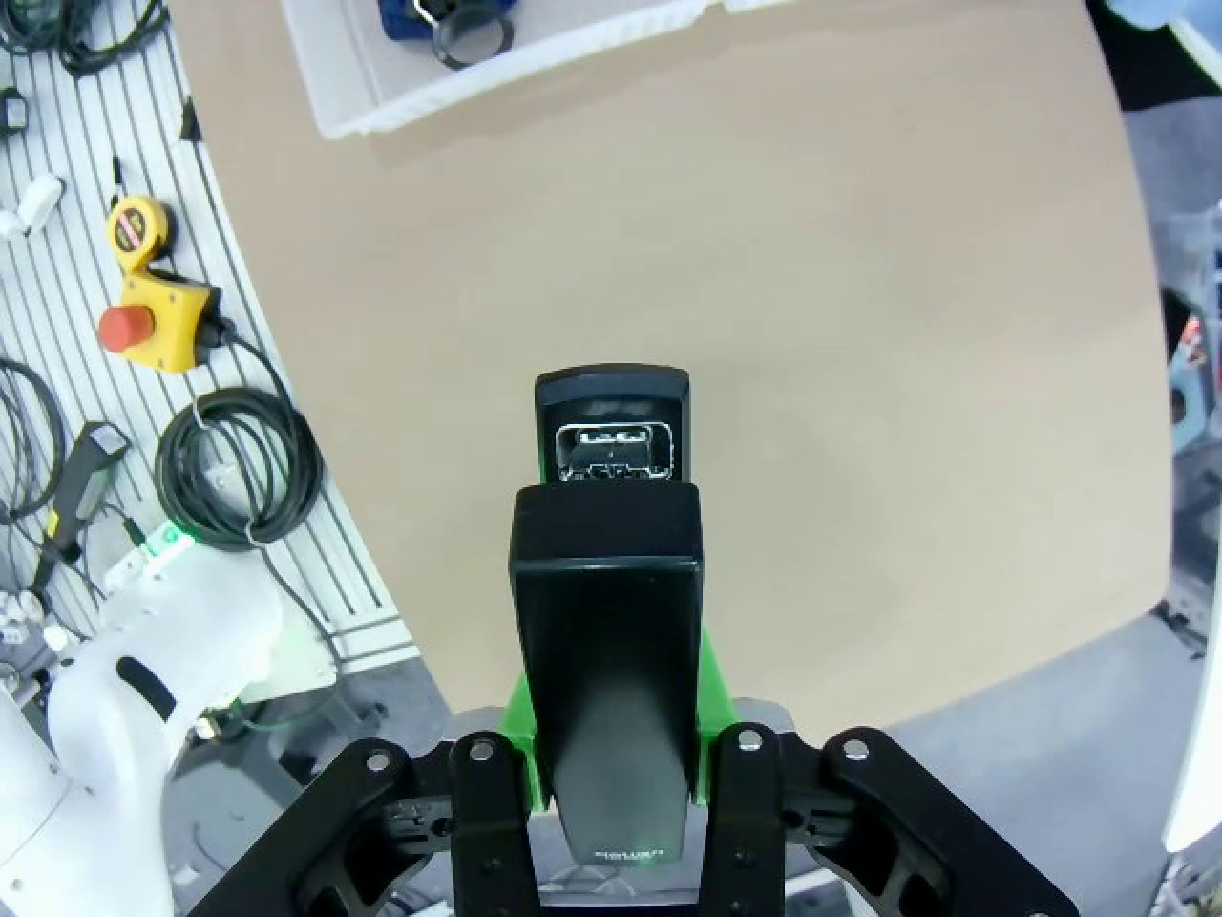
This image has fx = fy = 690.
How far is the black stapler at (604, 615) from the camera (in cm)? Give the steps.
Actual span ≈ 2.5 cm
Opposite edges: (518, 615), (699, 615)
Span in pixels = 699 - 518 = 181 px
Distance = focal length * actual span / span in pixels = 690 * 2.5 / 181 = 9.5 cm
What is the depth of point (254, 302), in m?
0.535
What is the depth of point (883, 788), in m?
0.088
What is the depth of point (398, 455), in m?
0.431
